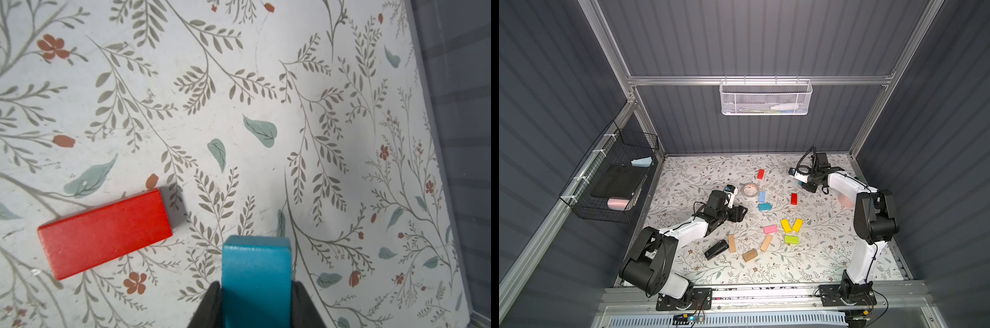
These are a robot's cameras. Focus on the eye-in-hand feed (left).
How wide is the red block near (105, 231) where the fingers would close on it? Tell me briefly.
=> Around 2.9 centimeters, I'd say.
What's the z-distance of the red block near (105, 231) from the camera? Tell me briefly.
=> Roughly 11.9 centimeters.
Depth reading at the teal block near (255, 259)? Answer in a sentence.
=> That's 8.1 centimeters.
